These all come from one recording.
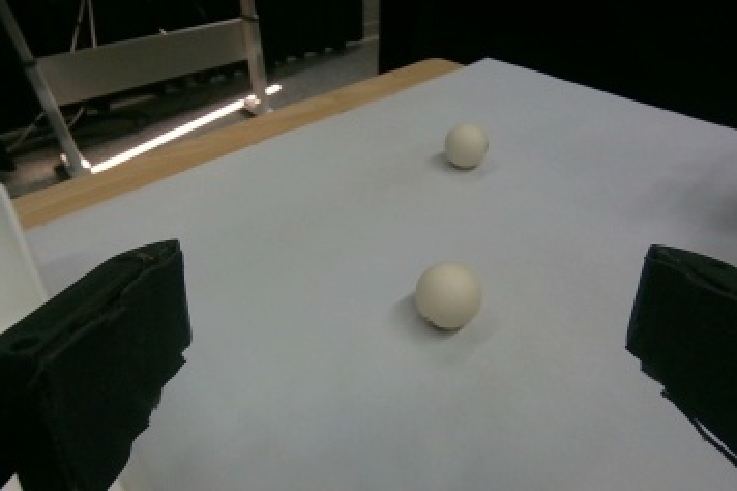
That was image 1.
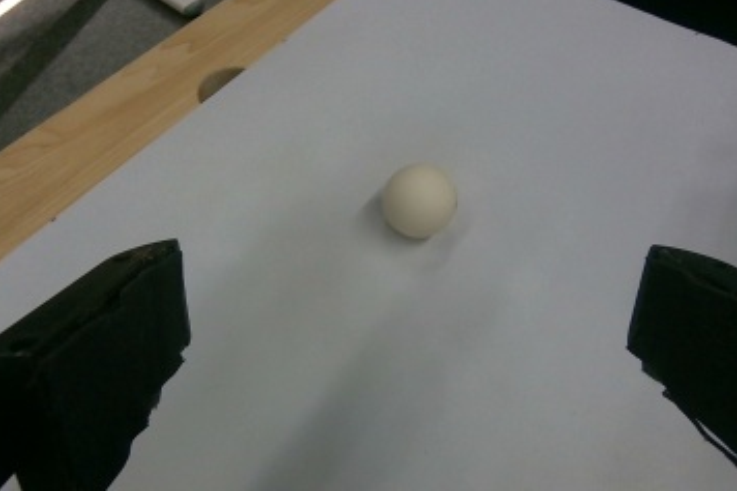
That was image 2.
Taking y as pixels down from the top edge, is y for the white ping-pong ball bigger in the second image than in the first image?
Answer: no
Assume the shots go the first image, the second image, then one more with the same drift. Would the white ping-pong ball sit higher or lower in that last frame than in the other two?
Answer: higher
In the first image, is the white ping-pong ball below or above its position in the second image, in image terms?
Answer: below
